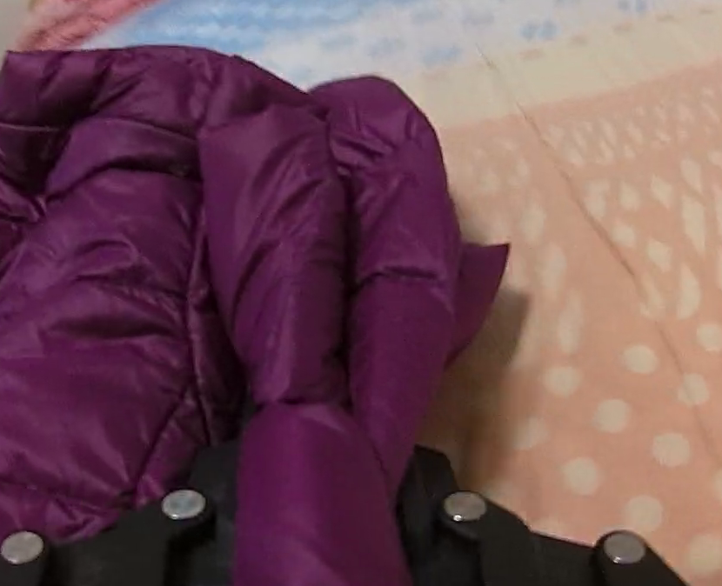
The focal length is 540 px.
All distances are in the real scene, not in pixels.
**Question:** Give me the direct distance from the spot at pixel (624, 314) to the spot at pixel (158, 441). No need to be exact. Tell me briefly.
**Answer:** Somewhere around 0.13 m.

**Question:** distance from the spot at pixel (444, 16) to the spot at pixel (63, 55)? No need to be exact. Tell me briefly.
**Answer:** Close to 0.30 m.

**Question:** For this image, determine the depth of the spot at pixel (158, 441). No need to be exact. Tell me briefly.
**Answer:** About 0.11 m.

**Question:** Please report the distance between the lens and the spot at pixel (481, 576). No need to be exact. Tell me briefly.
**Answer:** 0.06 m from the camera.

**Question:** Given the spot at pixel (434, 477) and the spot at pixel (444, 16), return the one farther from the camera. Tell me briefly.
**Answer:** The spot at pixel (444, 16) is deeper.

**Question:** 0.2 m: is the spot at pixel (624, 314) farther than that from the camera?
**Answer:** No

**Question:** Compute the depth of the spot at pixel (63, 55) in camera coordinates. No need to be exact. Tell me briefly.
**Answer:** The spot at pixel (63, 55) sits about 0.16 m away.

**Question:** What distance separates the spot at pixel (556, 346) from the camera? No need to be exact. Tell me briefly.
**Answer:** Roughly 0.15 m from the viewpoint.

